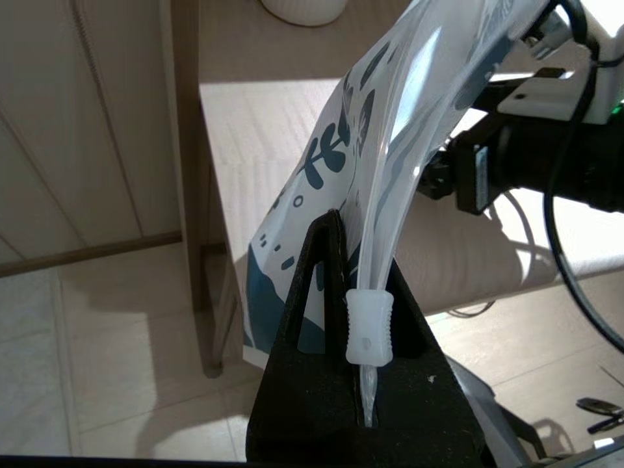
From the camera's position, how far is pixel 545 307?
123.4 centimetres

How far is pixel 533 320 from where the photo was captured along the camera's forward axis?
47.64 inches

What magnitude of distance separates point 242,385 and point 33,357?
0.468m

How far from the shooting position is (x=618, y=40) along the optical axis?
0.669 feet

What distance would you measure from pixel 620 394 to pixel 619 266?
3.516ft

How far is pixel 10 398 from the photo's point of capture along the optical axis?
2.891 ft

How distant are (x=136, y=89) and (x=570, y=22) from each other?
1.792 ft

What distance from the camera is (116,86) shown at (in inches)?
22.60

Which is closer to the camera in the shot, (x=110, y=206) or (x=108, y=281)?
(x=110, y=206)

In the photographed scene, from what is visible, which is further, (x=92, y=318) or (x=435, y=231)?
(x=92, y=318)

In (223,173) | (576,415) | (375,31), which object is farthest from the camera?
(576,415)

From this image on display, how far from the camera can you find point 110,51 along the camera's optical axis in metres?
0.519

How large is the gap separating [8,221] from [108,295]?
29.1cm

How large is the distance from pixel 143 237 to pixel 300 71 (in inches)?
31.08

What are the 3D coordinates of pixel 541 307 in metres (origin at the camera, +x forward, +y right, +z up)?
(1.230, 0.662, -0.213)

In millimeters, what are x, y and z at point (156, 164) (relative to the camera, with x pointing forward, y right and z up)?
(769, -287, 128)

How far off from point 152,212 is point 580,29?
870 millimetres

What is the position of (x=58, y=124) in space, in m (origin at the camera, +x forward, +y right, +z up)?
(0.601, -0.366, 0.158)

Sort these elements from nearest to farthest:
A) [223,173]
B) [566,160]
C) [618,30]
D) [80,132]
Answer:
1. [618,30]
2. [566,160]
3. [223,173]
4. [80,132]

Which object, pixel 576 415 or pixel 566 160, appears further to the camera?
pixel 576 415

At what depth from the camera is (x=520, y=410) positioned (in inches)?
43.53

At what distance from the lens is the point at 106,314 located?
983 millimetres

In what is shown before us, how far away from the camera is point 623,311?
1285 mm
